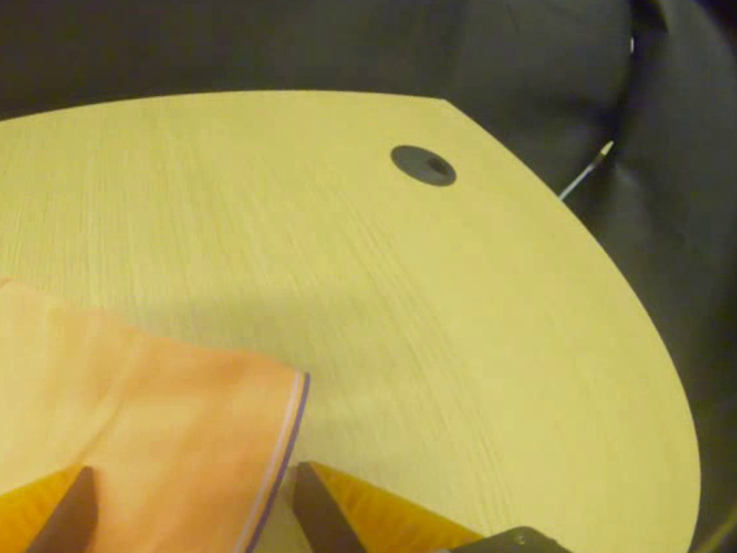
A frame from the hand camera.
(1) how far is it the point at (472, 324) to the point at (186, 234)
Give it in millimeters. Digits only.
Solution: 164
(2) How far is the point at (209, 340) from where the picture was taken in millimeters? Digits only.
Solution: 168
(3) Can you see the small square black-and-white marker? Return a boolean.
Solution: false
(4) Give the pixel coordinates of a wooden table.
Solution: (398, 337)
